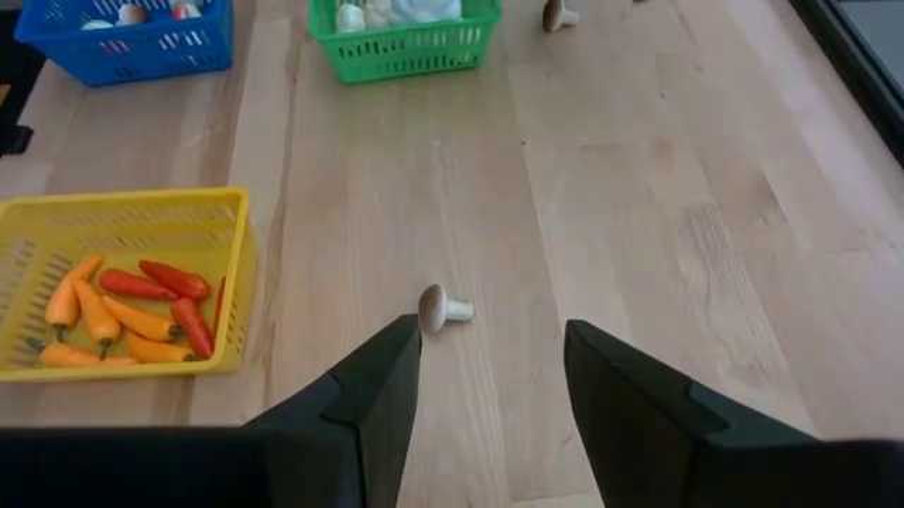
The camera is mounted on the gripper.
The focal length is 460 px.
In the photo, the yellow basket at (129,284) is found to the left of the gripper.
Centering the tool tip on the small mushroom at (441,306) calls for a sideways translation of 0.018 m to the left.
The forward offset of the yellow basket at (129,284) from the gripper's fingertips along the gripper's axis is 0.176 m.
The gripper's remaining advance to be level with the small mushroom at (441,306) is 0.159 m.
